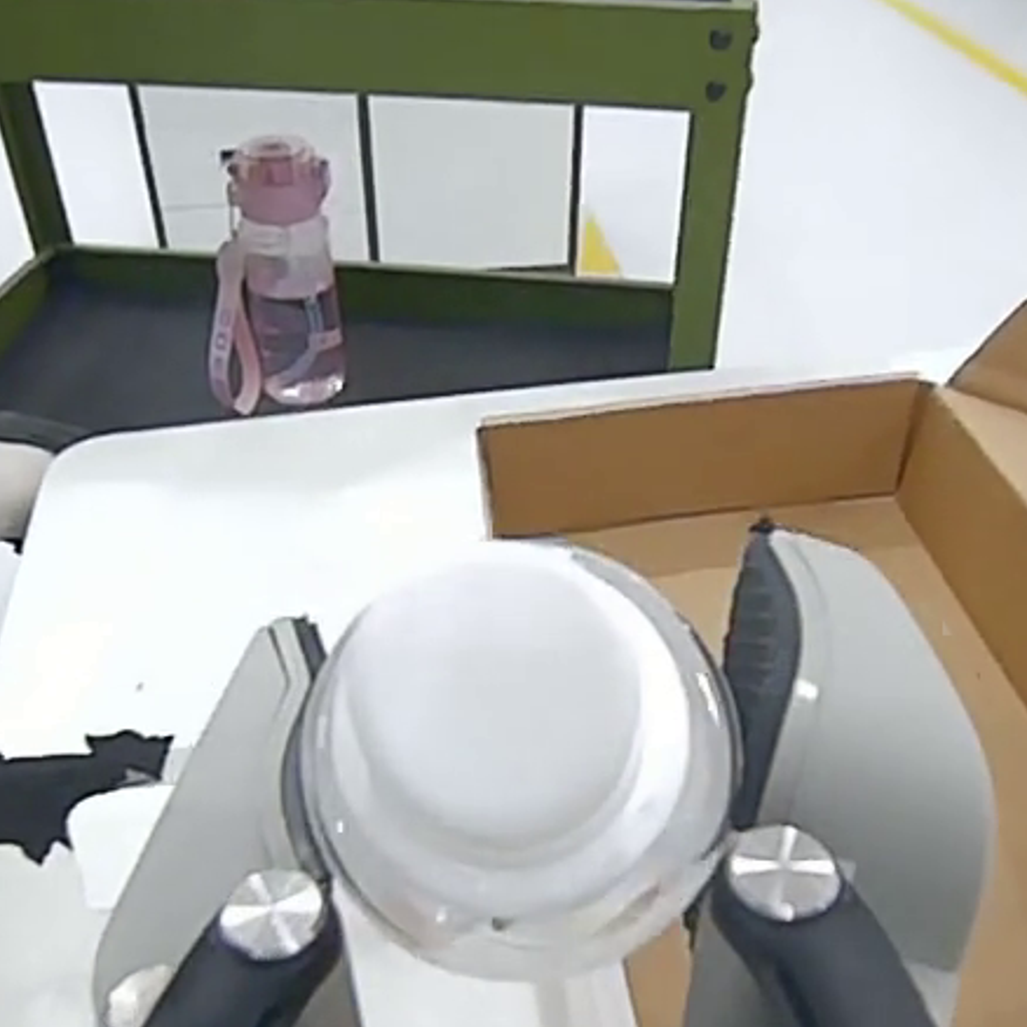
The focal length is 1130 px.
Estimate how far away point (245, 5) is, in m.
0.615
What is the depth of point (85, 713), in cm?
47.3
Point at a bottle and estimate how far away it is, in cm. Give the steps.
Position in the image: (277, 334)
Edge pixels: (219, 275), (334, 275)
Size in pixels = 334 - 219 = 115 px
Actual size ~ 9.5 cm
Distance = focal length * actual size / size in pixels = 1130 * 9.5 / 115 = 93.3 cm
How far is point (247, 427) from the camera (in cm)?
62.5
